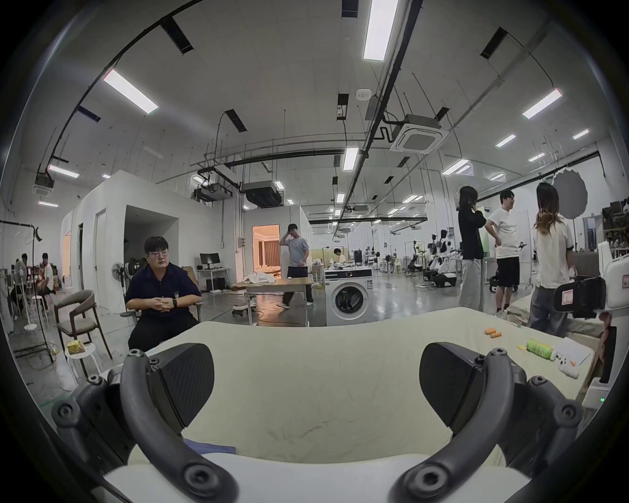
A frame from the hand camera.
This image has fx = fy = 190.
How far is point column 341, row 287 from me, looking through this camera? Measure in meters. approx. 2.24 m
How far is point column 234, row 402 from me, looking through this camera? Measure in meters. approx. 0.44 m
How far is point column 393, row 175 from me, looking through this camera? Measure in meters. approx. 8.42 m
